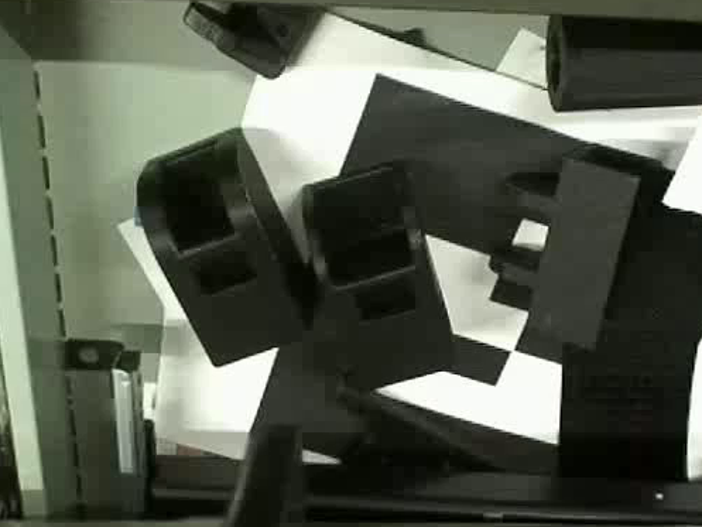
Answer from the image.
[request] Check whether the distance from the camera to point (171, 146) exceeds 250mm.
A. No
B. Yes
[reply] B
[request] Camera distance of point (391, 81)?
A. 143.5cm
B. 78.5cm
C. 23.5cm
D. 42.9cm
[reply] D
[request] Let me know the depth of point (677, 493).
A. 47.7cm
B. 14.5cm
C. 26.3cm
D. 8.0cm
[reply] A
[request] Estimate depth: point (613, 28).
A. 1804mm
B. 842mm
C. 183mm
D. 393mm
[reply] D
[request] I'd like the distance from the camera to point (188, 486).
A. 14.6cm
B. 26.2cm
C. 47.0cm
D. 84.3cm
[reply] C
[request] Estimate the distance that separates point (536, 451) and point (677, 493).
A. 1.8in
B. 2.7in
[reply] B
